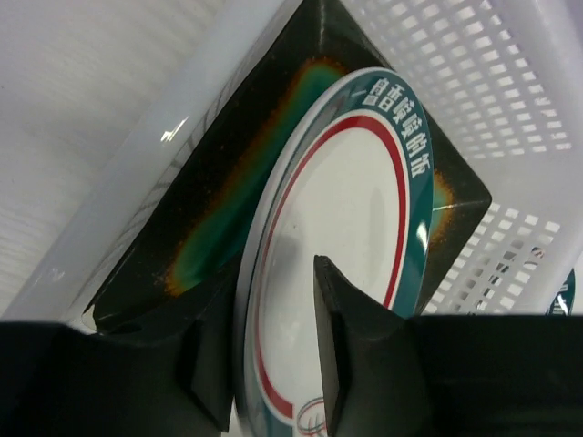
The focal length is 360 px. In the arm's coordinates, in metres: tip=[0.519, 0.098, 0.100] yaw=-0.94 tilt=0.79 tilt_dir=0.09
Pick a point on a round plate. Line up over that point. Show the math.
Round plate: at (355, 209)
Going straight down, the gripper lands at: (270, 256)
Offset right in the image ≈ 0.057 m
Offset up in the image ≈ 0.013 m
Image right, in the arm's axes = (cos(yaw), sin(yaw)) = (cos(-0.94), sin(-0.94)) = (0.590, -0.808)
Image up, in the arm's axes = (-sin(yaw), cos(yaw)) = (0.808, 0.590)
Move = offset right × image right + offset up × image up = 0.057 × (0.590, -0.808) + 0.013 × (0.808, 0.590) = (0.044, -0.038) m
Goal = tip + move = (0.519, 0.098) + (0.044, -0.038) = (0.563, 0.060) m
Distance to move = √(0.044² + (-0.038)²) = 0.058 m
Lined up before moving (within 0.02 m)? 0.058 ≥ 0.02, so no
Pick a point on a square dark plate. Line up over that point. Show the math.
Square dark plate: at (229, 191)
Going straight down, the gripper lands at: (270, 256)
Offset right in the image ≈ -0.007 m
Offset up in the image ≈ 0.025 m
Image right, in the arm's axes = (cos(yaw), sin(yaw)) = (cos(-0.94), sin(-0.94)) = (0.590, -0.808)
Image up, in the arm's axes = (-sin(yaw), cos(yaw)) = (0.808, 0.590)
Move = offset right × image right + offset up × image up = -0.007 × (0.590, -0.808) + 0.025 × (0.808, 0.590) = (0.016, 0.020) m
Goal = tip + move = (0.519, 0.098) + (0.016, 0.020) = (0.535, 0.118) m
Distance to move = √(0.016² + 0.020²) = 0.026 m
Lined up before moving (within 0.02 m)? 0.026 ≥ 0.02, so no
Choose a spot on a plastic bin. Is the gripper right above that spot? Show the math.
Plastic bin: at (510, 82)
Going straight down, the gripper lands at: (270, 256)
Offset right in the image ≈ 0.151 m
Offset up in the image ≈ 0.082 m
Image right, in the arm's axes = (cos(yaw), sin(yaw)) = (cos(-0.94), sin(-0.94)) = (0.590, -0.808)
Image up, in the arm's axes = (-sin(yaw), cos(yaw)) = (0.808, 0.590)
Move = offset right × image right + offset up × image up = 0.151 × (0.590, -0.808) + 0.082 × (0.808, 0.590) = (0.155, -0.074) m
Goal = tip + move = (0.519, 0.098) + (0.155, -0.074) = (0.674, 0.024) m
Distance to move = √(0.155² + (-0.074)²) = 0.172 m
Lined up (within 0.02 m)? 0.172 ≥ 0.02, so no
